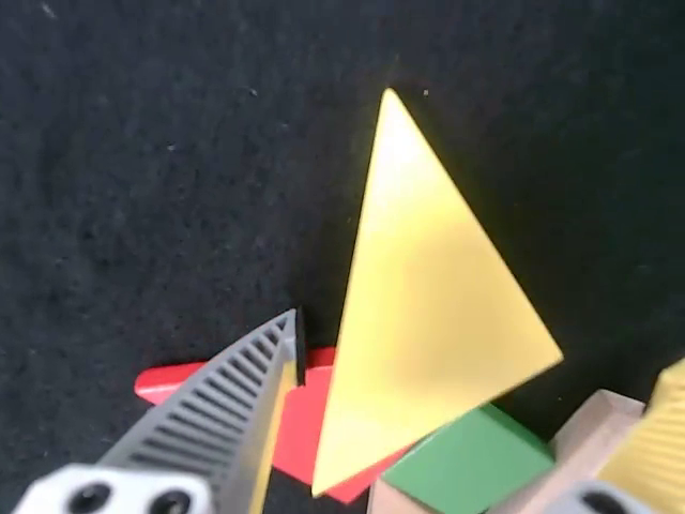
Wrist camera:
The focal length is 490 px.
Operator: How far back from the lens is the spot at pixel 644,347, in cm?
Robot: Estimated at 11.4 cm.
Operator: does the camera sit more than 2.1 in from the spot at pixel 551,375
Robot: yes
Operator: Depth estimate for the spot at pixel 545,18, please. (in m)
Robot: Looks like 0.084 m.
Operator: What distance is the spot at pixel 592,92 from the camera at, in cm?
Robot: Approximately 8.9 cm.
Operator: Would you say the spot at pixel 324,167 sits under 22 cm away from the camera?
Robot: yes
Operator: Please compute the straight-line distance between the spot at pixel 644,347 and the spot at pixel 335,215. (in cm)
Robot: Close to 7.9 cm.
